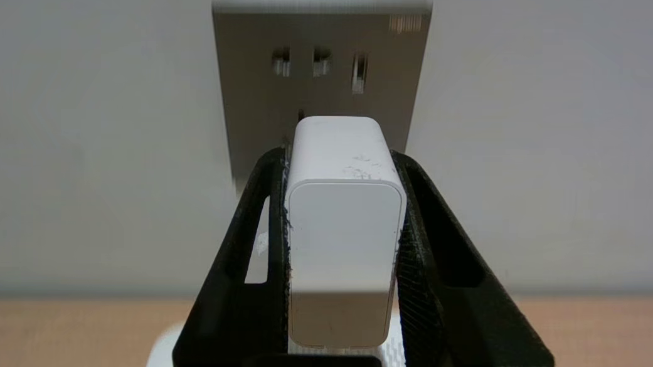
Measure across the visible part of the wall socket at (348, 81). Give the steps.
Actual size: about 7.9 cm
Edges: (222, 96), (419, 73)
Apparent size = sqrt((419 - 222)^2 + (96 - 73)^2) = 198 px
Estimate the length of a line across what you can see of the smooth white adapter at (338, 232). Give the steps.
Actual size: about 2.5 cm
Edges: (288, 232), (400, 232)
Apparent size = 400 - 288 = 112 px
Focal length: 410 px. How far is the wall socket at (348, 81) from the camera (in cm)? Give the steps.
Depth = focal length * actual size / apparent size = 410 * 7.9 / 198 = 16.4 cm
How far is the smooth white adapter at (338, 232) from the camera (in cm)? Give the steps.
Depth = focal length * actual size / apparent size = 410 * 2.5 / 112 = 9.2 cm
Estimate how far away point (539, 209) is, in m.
0.21
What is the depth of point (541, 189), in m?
0.21
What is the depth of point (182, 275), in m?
0.23
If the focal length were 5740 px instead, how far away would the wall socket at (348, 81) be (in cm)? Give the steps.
Depth = focal length * actual size / apparent size = 5740 * 7.9 / 198 = 229.0 cm
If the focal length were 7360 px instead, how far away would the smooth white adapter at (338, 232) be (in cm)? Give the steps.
Depth = focal length * actual size / apparent size = 7360 * 2.5 / 112 = 164.3 cm
